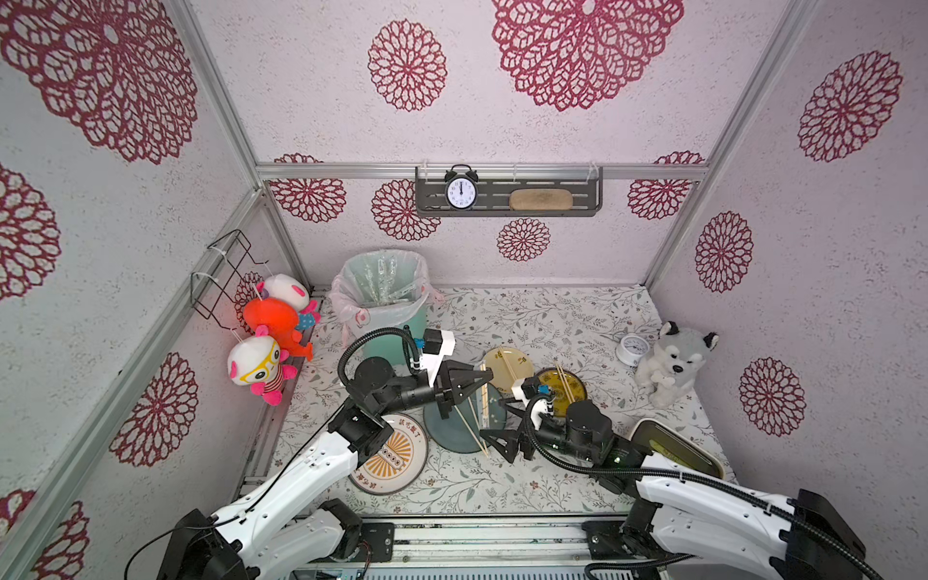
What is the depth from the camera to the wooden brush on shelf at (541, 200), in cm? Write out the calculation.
True size ~ 16.7 cm
Opposite edges: (509, 200), (573, 200)
Size in the image = 573 - 509 = 64 px
Focal length ~ 360 px
Depth = focal length * true size / size in the image = 360 * 16.7 / 64 = 93.9 cm
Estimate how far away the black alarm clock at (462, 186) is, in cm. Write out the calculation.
True size ~ 12.2 cm
Opposite edges: (462, 163), (462, 210)
Size in the image = 210 - 163 = 47 px
Depth = focal length * true size / size in the image = 360 * 12.2 / 47 = 93.4 cm
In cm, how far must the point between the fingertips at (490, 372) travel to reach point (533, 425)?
12.9
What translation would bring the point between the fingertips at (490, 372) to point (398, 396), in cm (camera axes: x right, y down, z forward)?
-15.4, 3.3, -3.8
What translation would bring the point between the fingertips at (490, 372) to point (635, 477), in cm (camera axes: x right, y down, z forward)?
21.9, 15.2, -6.9
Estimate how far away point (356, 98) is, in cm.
82.9
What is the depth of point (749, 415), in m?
0.855
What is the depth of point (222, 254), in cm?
79.1
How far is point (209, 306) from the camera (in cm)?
73.5
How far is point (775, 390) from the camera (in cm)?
78.6
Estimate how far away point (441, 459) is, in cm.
87.3
